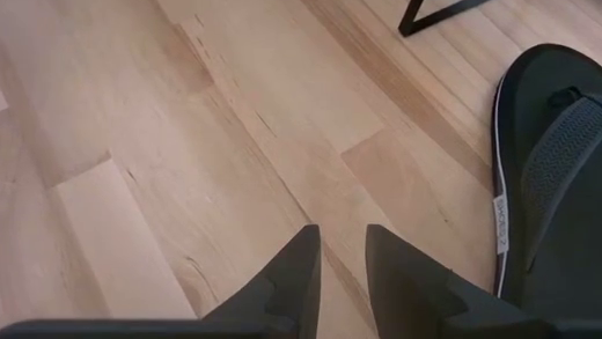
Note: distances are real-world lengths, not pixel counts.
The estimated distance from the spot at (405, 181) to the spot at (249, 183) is 11.4 cm.
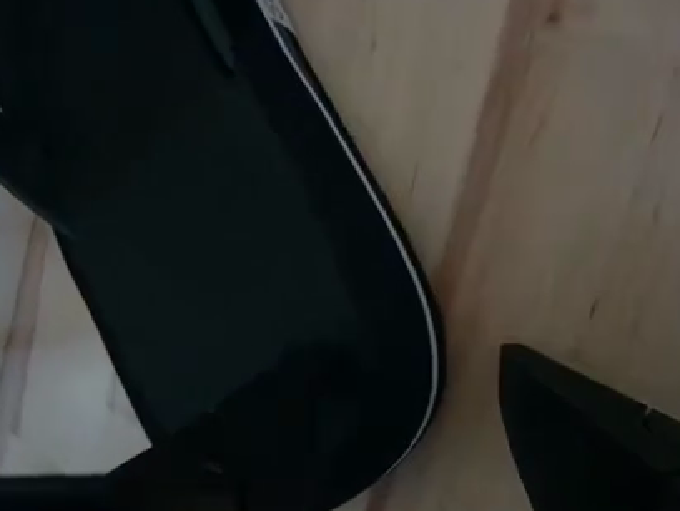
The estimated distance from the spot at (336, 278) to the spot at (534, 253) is 4.3 cm.
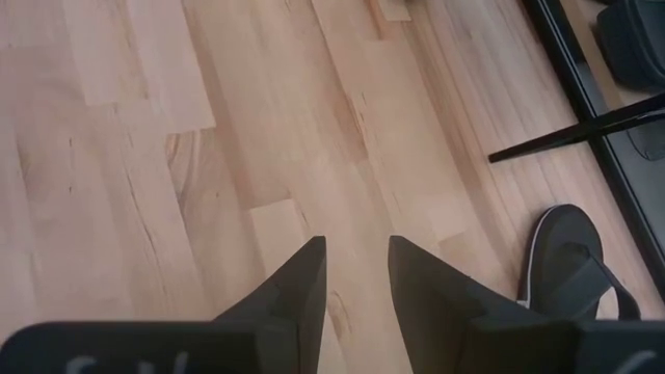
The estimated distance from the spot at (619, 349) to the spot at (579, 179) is 54.5 cm.
